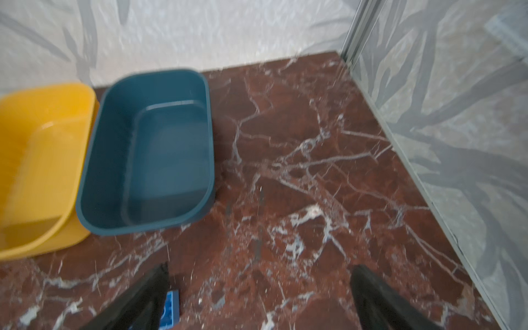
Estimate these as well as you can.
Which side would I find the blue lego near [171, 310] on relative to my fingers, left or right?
left
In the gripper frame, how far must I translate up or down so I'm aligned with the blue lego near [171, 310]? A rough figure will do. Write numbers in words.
down fifteen centimetres
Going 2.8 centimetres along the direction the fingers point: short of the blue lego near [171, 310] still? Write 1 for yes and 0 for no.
1
